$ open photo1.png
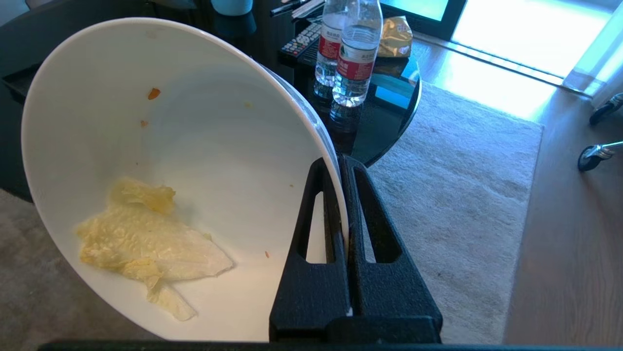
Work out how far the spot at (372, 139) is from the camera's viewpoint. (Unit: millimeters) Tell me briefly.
561 mm from the camera.
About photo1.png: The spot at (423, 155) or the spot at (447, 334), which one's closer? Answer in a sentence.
It looks like the spot at (447, 334) is nearer.
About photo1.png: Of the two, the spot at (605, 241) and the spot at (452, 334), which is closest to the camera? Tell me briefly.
the spot at (452, 334)
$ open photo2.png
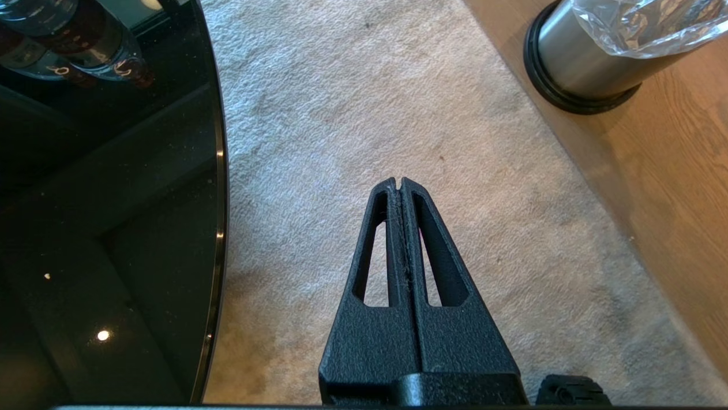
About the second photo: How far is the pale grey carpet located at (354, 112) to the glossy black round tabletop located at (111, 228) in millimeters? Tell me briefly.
approx 523 mm
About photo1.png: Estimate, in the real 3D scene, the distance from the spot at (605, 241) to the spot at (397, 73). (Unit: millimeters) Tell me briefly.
Roughly 905 mm in a straight line.
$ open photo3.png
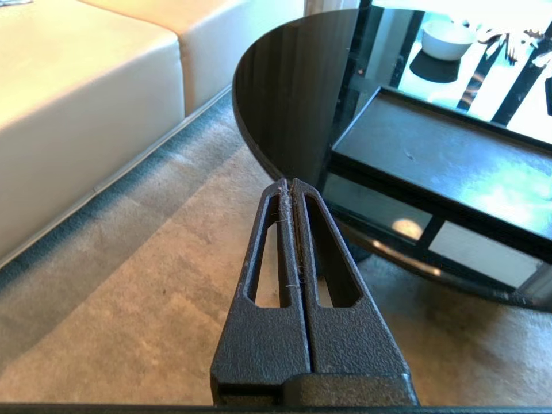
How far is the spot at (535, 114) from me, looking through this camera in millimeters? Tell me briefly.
Roughly 756 mm.
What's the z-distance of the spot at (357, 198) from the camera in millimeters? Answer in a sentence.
Its depth is about 539 mm.
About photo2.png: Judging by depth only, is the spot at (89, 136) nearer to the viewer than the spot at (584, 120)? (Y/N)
Y
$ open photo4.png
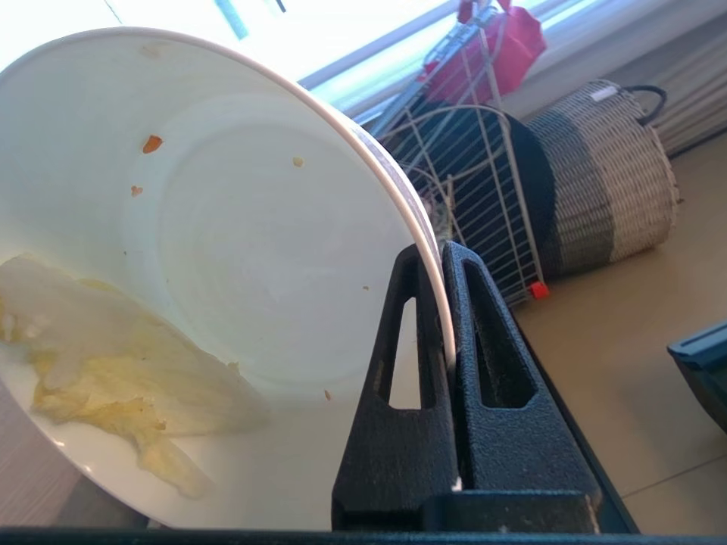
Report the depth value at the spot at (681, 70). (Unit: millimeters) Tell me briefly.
Around 1260 mm.
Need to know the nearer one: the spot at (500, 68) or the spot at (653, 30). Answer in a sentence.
It looks like the spot at (500, 68) is nearer.
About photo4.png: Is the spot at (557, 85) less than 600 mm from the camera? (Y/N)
N
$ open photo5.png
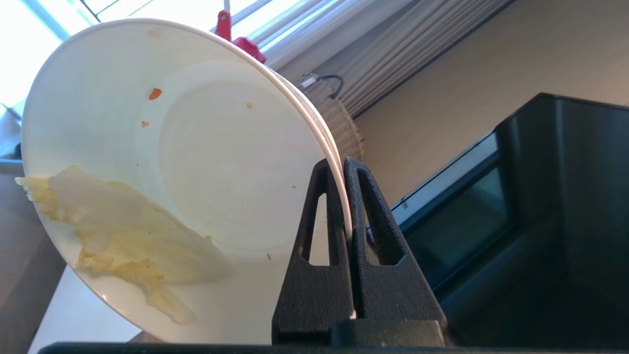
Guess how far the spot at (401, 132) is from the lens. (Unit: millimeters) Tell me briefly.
Somewhere near 1276 mm.
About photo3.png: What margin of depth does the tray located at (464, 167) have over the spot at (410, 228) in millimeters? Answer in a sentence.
The tray located at (464, 167) is 98 mm farther back.
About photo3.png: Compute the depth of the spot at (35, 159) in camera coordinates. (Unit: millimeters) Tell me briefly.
Approximately 715 mm.
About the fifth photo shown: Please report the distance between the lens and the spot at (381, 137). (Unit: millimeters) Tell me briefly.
About 1315 mm from the camera.
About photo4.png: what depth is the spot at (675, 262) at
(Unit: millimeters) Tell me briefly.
Roughly 1025 mm from the viewpoint.
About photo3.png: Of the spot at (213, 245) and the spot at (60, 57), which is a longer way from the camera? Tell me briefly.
Farther: the spot at (213, 245)
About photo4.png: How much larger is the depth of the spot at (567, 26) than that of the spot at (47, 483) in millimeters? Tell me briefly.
538 mm farther.
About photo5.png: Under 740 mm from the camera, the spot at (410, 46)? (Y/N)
N
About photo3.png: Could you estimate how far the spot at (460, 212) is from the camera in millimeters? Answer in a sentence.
It's 535 mm away.
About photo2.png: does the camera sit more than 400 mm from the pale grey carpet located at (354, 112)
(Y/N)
Y
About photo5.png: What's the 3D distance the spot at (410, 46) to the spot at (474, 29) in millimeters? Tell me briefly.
~394 mm
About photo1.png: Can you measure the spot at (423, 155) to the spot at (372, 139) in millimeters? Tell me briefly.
Somewhere around 696 mm.
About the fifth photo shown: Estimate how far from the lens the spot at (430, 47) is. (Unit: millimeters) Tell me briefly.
Around 1584 mm.
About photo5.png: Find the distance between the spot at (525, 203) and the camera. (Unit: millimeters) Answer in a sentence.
The spot at (525, 203) sits about 734 mm away.
